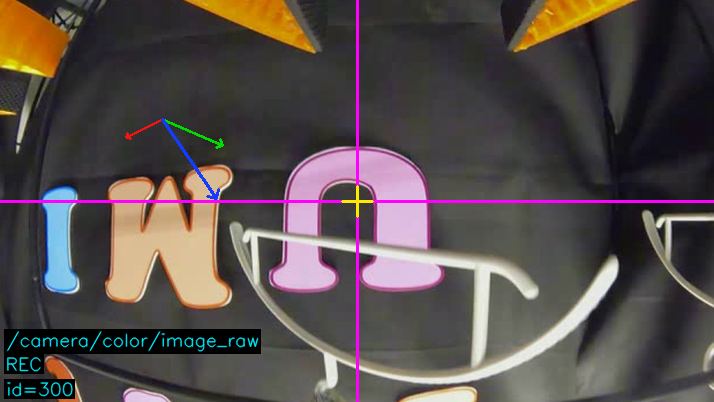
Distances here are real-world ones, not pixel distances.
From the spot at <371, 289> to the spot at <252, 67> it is 54.1 cm.
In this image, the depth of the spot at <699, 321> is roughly 32.6 cm.
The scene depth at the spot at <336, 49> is 65.6 cm.
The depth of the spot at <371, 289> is 65.5 cm.
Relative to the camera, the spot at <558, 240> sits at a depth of 59.3 cm.
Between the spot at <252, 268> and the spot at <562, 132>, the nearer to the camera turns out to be the spot at <252, 268>.
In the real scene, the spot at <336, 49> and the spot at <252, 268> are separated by 48.7 cm, point to point.
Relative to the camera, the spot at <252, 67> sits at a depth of 67.7 cm.
